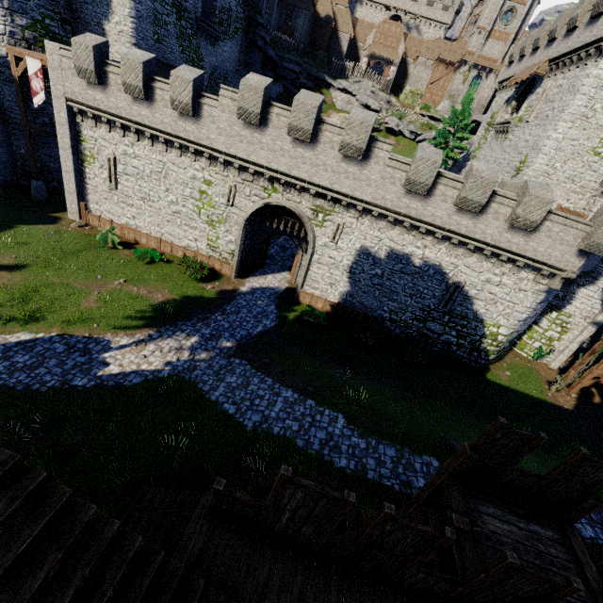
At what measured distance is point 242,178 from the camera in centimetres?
1920

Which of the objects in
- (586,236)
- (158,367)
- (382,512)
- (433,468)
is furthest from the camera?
(586,236)

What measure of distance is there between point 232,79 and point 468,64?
34.6 metres

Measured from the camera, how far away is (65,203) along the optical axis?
2491 centimetres

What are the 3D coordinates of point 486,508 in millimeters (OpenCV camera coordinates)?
(4584, 5120, 7465)

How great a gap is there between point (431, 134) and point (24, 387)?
1976 inches

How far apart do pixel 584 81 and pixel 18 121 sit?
4005 centimetres

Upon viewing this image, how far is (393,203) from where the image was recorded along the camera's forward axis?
1750 cm

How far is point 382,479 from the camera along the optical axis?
10.5m

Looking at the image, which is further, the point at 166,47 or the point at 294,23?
the point at 294,23

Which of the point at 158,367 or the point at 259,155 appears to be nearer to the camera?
the point at 158,367

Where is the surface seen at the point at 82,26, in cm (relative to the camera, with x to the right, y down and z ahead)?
(-1638, -2054, 2255)

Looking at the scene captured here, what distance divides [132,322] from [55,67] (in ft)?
53.4

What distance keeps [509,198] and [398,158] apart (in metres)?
6.29

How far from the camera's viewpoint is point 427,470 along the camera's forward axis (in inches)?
451

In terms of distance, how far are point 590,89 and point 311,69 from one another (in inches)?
1488

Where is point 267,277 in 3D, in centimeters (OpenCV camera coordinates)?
(-277, -194, 2431)

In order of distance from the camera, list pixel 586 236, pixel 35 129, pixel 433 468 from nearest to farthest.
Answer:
pixel 433 468, pixel 586 236, pixel 35 129

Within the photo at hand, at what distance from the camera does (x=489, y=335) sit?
2062 centimetres

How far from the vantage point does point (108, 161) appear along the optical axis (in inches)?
811

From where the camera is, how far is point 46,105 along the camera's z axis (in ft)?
76.4

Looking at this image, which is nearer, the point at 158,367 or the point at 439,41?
the point at 158,367

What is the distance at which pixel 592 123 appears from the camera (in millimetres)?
19922
